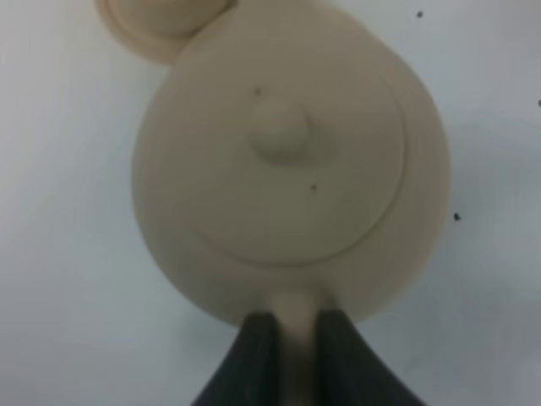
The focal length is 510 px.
closer one (point (x=490, y=242), point (x=276, y=384)) = point (x=276, y=384)
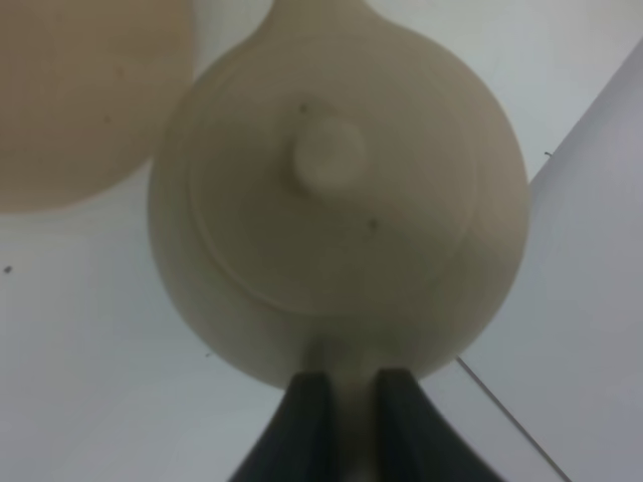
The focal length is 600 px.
closer one (point (x=74, y=80), point (x=486, y=19)) = point (x=74, y=80)
